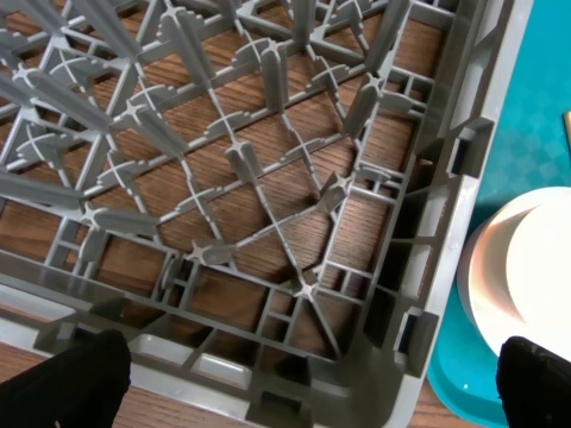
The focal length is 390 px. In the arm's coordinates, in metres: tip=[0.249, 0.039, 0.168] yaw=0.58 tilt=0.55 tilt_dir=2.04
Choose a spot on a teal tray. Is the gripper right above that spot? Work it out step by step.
Teal tray: pixel (566, 60)
Spot straight below the gripper: (295, 289)
Offset right in the image ≈ 0.203 m
Offset up in the image ≈ 0.173 m
Image right, in the arm's axes = (cos(yaw), sin(yaw)) = (cos(0.58), sin(0.58)) = (0.836, 0.548)
Image up, in the arm's axes = (-sin(yaw), cos(yaw)) = (-0.548, 0.836)
Move = offset right * image right + offset up * image up = 0.203 * (0.836, 0.548) + 0.173 * (-0.548, 0.836) = (0.075, 0.256) m
Target = tip + move = (0.249, 0.039) + (0.075, 0.256) = (0.324, 0.295) m
Distance to move = sqrt(0.075^2 + 0.256^2) = 0.267 m
Lined up (within 0.02 m)? 0.267 >= 0.02, so no
